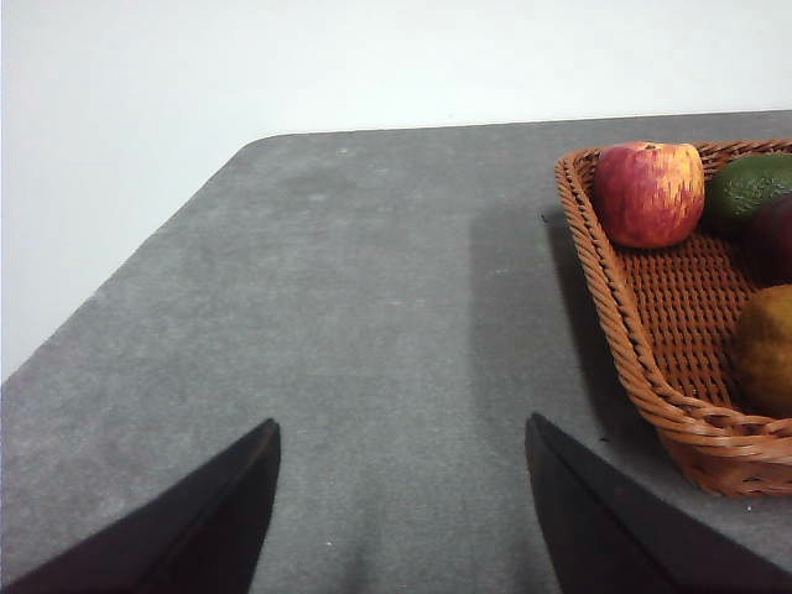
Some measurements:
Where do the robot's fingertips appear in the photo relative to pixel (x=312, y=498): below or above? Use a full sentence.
The robot's fingertips appear above pixel (x=312, y=498) in the photo.

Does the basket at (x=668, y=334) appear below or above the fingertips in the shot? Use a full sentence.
The basket at (x=668, y=334) appears above the fingertips in the shot.

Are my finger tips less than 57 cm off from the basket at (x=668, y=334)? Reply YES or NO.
YES.

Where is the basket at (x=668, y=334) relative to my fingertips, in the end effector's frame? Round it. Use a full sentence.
Using the gripper's own axes, the move from the fingertips to the basket at (x=668, y=334) is 14 cm right, 6 cm down and 18 cm forward.

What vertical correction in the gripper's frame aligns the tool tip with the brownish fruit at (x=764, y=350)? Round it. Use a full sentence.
The TCP, moving up or down in gripper coordinates to center on the brownish fruit at (x=764, y=350), needs to go 4 cm down.

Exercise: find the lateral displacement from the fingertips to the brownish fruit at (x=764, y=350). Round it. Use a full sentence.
The lateral shift required before the jaws line up with the brownish fruit at (x=764, y=350) is 16 cm right.

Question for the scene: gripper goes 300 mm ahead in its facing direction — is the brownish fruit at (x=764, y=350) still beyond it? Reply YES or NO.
NO.

